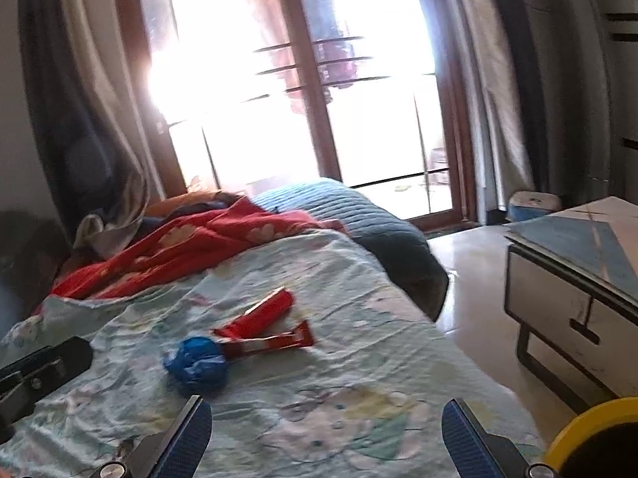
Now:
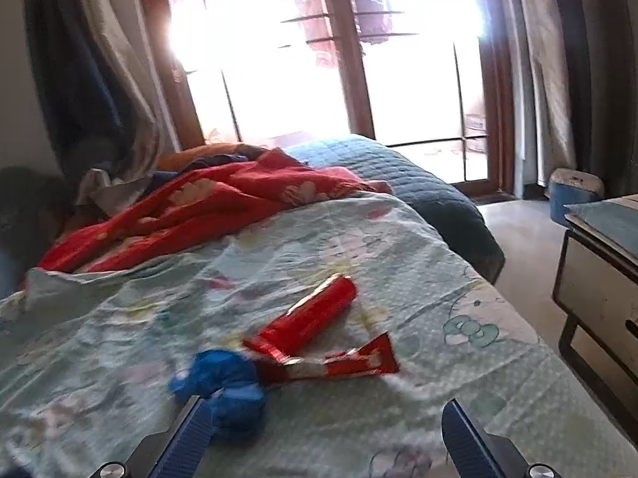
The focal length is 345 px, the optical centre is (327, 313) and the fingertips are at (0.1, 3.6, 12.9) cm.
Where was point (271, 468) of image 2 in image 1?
[229, 405]
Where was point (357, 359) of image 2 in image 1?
[286, 336]
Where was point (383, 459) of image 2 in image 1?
[300, 395]
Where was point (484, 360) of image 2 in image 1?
[376, 334]
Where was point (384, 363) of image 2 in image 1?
[305, 338]
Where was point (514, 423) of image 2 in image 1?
[392, 370]
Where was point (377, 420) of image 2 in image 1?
[299, 373]
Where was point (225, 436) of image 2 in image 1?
[200, 387]
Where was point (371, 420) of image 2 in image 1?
[295, 374]
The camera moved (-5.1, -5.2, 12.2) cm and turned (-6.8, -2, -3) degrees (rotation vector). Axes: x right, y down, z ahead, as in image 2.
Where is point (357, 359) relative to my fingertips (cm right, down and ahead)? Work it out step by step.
Same point in image 1: (286, 336)
Lens distortion: small
Corrected for the turn = (286, 336) rotated by (6.8, 2, 3) degrees = (298, 293)
Shift in y = 293 - 359 = -66 px
Pixels from centre = 293 - 313 = -20 px
Depth = (focal length × move down - pixels from centre × move ahead) / shift = (345 × (-5.2) - (-20) × 12.2) / (-66) = (-1794 - (-244)) / (-66) = -1550 / (-66) = 23.5 cm
Right of the camera = (x - centre x) × depth / focal length = (357 - 327) × 23.5 / 345 = 2.0 cm
Down from the camera = (y - centre y) × depth / focal length = (359 - 313) × 23.5 / 345 = 3.1 cm
Offset = (right, down, depth) - fingertips = (2.0, 3.1, 23.5) - (0.1, 3.6, 12.9) = (1.9, -0.5, 10.6) cm
Would closing now pinch that exact spot? no
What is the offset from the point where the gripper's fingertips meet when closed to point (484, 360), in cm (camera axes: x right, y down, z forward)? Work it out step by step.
Same point in image 1: (376, 334)
Lens distortion: too large to triangulate
Estimated depth ≈ 23.3 cm
Right of the camera ≈ 11.5 cm
Down from the camera ≈ 3.4 cm
Offset = (right, down, depth) - fingertips = (11.5, 3.4, 23.3) - (0.1, 3.6, 12.9) = (11.4, -0.2, 10.4) cm
Would closing now pinch that exact spot? no
